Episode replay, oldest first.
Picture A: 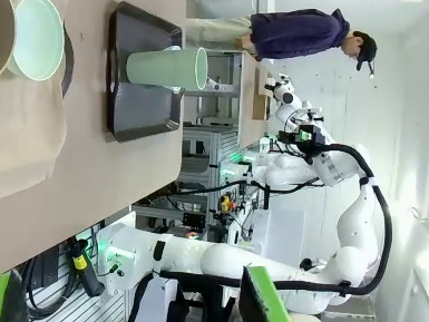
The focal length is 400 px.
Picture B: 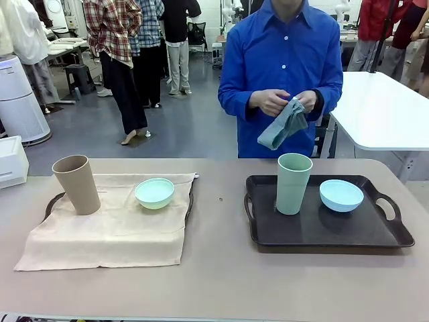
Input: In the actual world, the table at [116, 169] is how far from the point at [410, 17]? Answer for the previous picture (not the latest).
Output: 15.0 ft.
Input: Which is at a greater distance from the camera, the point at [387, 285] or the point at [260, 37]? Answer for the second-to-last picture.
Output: The point at [387, 285].
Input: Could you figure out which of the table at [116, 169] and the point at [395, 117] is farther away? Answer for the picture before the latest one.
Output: The point at [395, 117].
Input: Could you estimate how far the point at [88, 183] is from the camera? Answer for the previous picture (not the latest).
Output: 2.4 ft.
